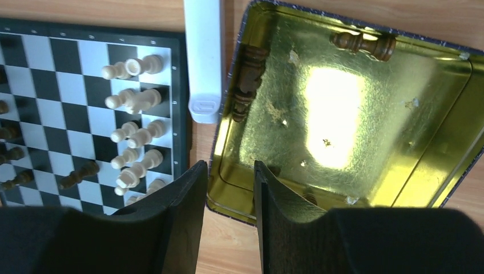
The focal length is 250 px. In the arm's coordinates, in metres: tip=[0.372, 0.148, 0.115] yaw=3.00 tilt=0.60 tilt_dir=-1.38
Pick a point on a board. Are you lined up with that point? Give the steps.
Board: pixel (56, 55)
Going straight down, the gripper lands at: (254, 128)
Gap right in the picture ≈ -0.197 m
Gap up in the picture ≈ 0.066 m
Picture right, in the arm's axes = (cos(yaw), sin(yaw)) = (cos(3.00), sin(3.00)) = (-0.990, 0.141)
Picture up, in the arm's axes = (-sin(yaw), cos(yaw)) = (-0.141, -0.990)
Move = gap right × picture right + gap up × picture up = -0.197 × (-0.990, 0.141) + 0.066 × (-0.141, -0.990) = (0.186, -0.093) m
Goal = tip + move = (0.372, 0.148) + (0.186, -0.093) = (0.558, 0.055) m
Length of the move = √(0.186² + (-0.093)²) = 0.208 m
Lined up (within 0.02 m)? 0.208 ≥ 0.02, so no
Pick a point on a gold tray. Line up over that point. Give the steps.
Gold tray: pixel (362, 125)
Going straight down, the gripper lands at: (254, 128)
Gap right in the picture ≈ 0.095 m
Gap up in the picture ≈ 0.008 m
Picture right, in the arm's axes = (cos(yaw), sin(yaw)) = (cos(3.00), sin(3.00)) = (-0.990, 0.141)
Picture up, in the arm's axes = (-sin(yaw), cos(yaw)) = (-0.141, -0.990)
Move = gap right × picture right + gap up × picture up = 0.095 × (-0.990, 0.141) + 0.008 × (-0.141, -0.990) = (-0.095, 0.005) m
Goal = tip + move = (0.372, 0.148) + (-0.095, 0.005) = (0.277, 0.153) m
Length of the move = √((-0.095)² + 0.005²) = 0.095 m
Lined up to begin with (within 0.02 m)? 0.095 ≥ 0.02, so no
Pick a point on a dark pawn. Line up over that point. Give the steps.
Dark pawn: pixel (89, 168)
Going straight down, the gripper lands at: (254, 128)
Gap right in the picture ≈ -0.179 m
Gap up in the picture ≈ -0.054 m
Picture right, in the arm's axes = (cos(yaw), sin(yaw)) = (cos(3.00), sin(3.00)) = (-0.990, 0.141)
Picture up, in the arm's axes = (-sin(yaw), cos(yaw)) = (-0.141, -0.990)
Move = gap right × picture right + gap up × picture up = -0.179 × (-0.990, 0.141) + (-0.054) × (-0.141, -0.990) = (0.185, 0.028) m
Goal = tip + move = (0.372, 0.148) + (0.185, 0.028) = (0.557, 0.176) m
Length of the move = √(0.185² + 0.028²) = 0.187 m
Lined up to begin with (within 0.02 m)? 0.187 ≥ 0.02, so no
